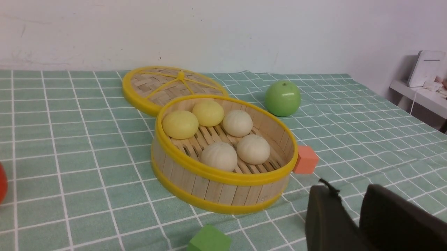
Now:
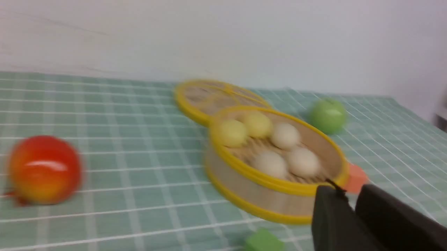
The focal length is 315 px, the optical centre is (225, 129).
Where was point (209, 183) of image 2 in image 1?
[155, 179]
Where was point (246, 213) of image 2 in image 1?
[193, 208]
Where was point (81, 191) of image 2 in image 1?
[9, 204]
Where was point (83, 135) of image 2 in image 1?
[14, 138]
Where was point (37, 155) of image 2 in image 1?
out of view
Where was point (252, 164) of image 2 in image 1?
[200, 157]
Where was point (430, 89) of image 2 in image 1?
[384, 62]
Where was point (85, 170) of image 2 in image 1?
[14, 178]
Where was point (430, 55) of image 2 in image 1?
[382, 29]
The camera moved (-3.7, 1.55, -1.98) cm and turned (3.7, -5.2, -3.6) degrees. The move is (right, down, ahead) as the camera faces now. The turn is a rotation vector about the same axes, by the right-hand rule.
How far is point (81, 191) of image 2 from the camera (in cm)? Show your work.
Match in image 1: (9, 204)
Lens distortion: small
With the camera's turn undone = (9, 204) rotated by (-3.7, 5.2, 3.6) degrees = (41, 209)
Shift in x = 41 - 81 = -40 px
Pixels from centre = 41 - 225 = -184 px
Depth = (focal length * move right - pixels from centre * move ahead) / shift = (315 * (-3.7) - (-184) * (-1.98)) / (-40) = (-1165.5 - 364.32) / (-40) = -1529.82 / (-40) = 38.2 cm
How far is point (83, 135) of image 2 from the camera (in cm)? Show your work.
Match in image 1: (14, 138)
Lens distortion: small
With the camera's turn undone = (14, 138) rotated by (-3.7, 5.2, 3.6) degrees = (52, 146)
Shift in x = 52 - 83 = -31 px
Pixels from centre = 52 - 225 = -173 px
Depth = (focal length * move right - pixels from centre * move ahead) / shift = (315 * (-3.7) - (-173) * (-1.98)) / (-31) = (-1165.5 - 342.54) / (-31) = -1508.04 / (-31) = 48.6 cm
